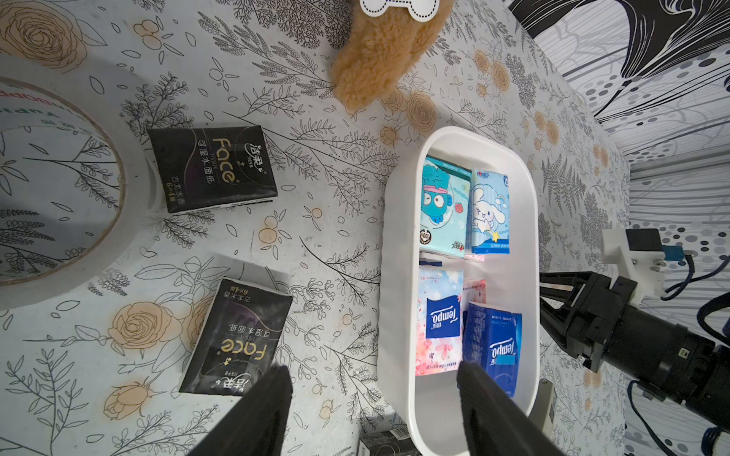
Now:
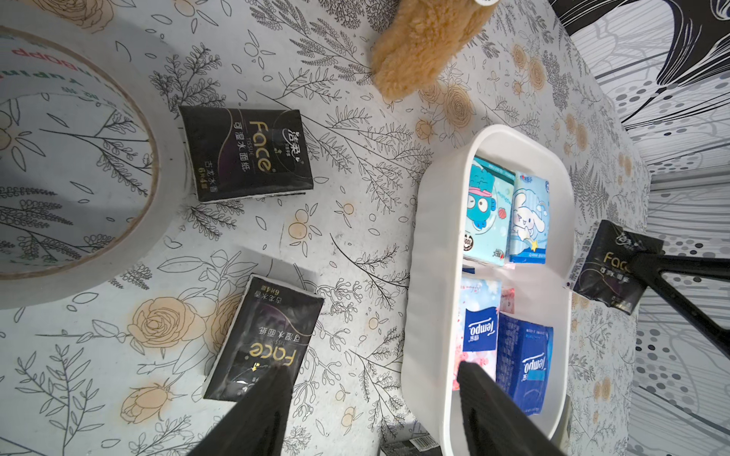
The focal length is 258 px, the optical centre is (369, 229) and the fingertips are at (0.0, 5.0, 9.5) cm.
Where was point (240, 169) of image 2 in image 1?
[205, 182]
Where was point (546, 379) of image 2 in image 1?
[517, 363]
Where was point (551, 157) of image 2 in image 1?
[507, 153]
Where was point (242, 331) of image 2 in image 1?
[214, 329]
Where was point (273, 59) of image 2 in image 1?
[237, 82]
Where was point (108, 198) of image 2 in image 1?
[86, 215]
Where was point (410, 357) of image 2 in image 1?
[383, 349]
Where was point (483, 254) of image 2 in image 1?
[442, 247]
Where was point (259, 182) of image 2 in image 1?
[224, 193]
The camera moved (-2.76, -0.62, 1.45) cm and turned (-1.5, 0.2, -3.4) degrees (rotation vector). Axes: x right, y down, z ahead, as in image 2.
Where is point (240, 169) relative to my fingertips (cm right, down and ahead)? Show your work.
Match in image 1: (205, 182)
Lens distortion: small
Without the rotation = (205, 182) rotated by (1.5, -0.2, 3.4) degrees = (206, 165)
Disparity in x = 206 - 240 = -34 px
Pixels from centre = 206 - 369 = -163 px
Depth = (focal length · move right - pixels from centre · move ahead) / disparity = (258 · (-2.76) - (-163) · 1.45) / (-34) = (-712.08 - (-236.35)) / (-34) = -475.73 / (-34) = 14.0 cm
Right of the camera ≈ -7.0 cm
Down from the camera ≈ -3.0 cm
Offset = (right, down, depth) - fingertips = (-7.0, -3.0, 14.0) - (0.0, 5.0, 9.5) = (-7.0, -8.0, 4.5) cm
Between the fingers? no
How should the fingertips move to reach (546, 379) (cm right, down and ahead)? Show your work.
Match in image 1: (517, 363)
Lens distortion: small
Without the rotation = (517, 363) rotated by (1.5, -0.2, 3.4) degrees = (506, 363)
Disparity in x = 506 - 546 = -40 px
Pixels from centre = 506 - 369 = 137 px
Depth = (focal length · move right - pixels from centre · move ahead) / disparity = (258 · (-2.76) - 137 · 1.45) / (-40) = (-712.08 - 198.65) / (-40) = -910.73 / (-40) = 22.8 cm
Right of the camera ≈ 15.8 cm
Down from the camera ≈ 12.5 cm
Offset = (right, down, depth) - fingertips = (15.8, 12.5, 22.8) - (0.0, 5.0, 9.5) = (15.8, 7.5, 13.3) cm
Between the fingers? no
